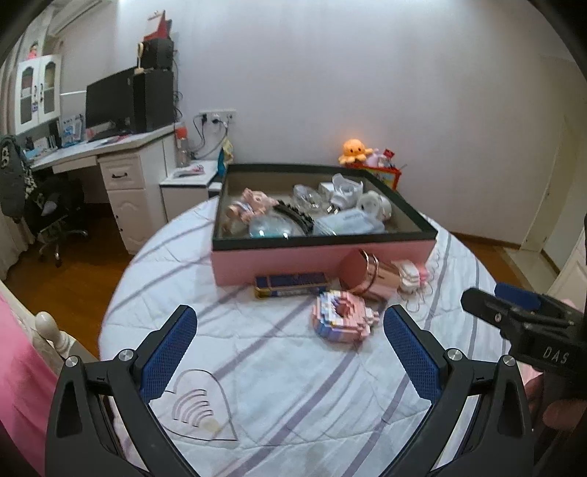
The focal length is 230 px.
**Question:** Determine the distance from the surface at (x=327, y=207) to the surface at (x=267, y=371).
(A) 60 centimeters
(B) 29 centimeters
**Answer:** B

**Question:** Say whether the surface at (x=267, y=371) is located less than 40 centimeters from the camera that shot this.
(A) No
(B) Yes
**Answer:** B

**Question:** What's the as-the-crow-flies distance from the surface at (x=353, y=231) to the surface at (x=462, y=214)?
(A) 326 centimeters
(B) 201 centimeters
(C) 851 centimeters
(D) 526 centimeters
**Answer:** B

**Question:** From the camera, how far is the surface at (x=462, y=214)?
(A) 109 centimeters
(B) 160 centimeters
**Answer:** B

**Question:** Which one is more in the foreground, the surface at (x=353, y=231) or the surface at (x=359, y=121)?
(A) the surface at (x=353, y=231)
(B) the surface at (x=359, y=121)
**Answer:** A

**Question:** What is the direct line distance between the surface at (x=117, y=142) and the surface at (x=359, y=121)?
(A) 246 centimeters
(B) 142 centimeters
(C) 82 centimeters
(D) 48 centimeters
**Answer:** B

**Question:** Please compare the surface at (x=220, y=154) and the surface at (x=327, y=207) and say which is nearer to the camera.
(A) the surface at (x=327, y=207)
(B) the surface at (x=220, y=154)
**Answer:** A

